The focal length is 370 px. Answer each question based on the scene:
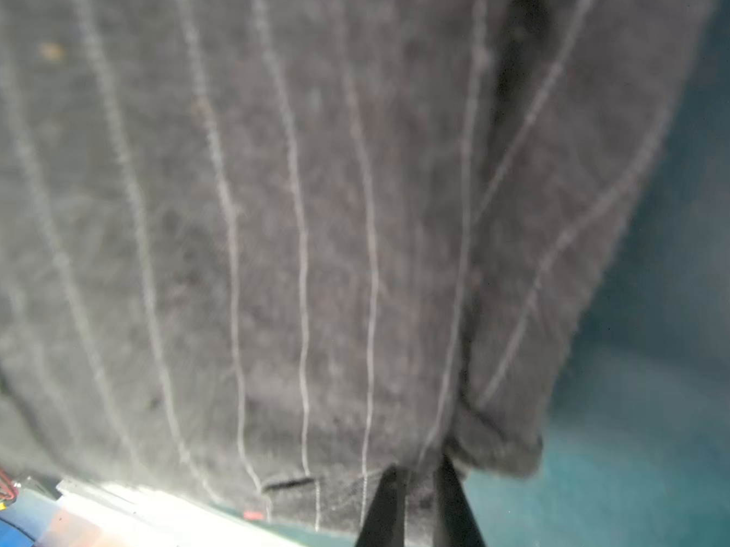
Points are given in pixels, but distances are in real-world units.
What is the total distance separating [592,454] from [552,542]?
0.164ft

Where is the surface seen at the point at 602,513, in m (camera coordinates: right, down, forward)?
(0.070, 0.066, 0.100)

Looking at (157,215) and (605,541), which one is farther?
(605,541)

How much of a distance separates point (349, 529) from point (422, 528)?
0.05 m

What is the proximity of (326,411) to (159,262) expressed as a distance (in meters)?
0.04

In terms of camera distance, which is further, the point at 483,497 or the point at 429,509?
the point at 483,497

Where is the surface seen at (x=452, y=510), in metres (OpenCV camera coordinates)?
(0.018, 0.045, 0.072)

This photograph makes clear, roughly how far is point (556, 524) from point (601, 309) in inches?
3.26

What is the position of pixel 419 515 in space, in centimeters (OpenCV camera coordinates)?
(1.2, 4.9, 7.9)

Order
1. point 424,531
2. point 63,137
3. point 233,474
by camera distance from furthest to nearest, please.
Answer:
1. point 233,474
2. point 424,531
3. point 63,137

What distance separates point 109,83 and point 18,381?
0.07 metres

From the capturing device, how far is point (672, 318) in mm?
63

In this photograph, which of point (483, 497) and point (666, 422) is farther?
point (483, 497)

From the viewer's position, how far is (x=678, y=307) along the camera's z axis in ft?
0.20

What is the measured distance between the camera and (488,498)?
0.12m

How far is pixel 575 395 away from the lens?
82mm

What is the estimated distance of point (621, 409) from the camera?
7.9cm

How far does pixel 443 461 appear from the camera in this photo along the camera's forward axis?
0.09 metres

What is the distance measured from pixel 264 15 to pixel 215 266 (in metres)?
0.03

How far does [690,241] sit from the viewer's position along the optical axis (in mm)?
56

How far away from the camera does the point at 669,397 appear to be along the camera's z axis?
72 millimetres

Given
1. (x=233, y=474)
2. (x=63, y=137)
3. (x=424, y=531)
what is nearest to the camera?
(x=63, y=137)

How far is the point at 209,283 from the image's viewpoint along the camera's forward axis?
0.06 metres
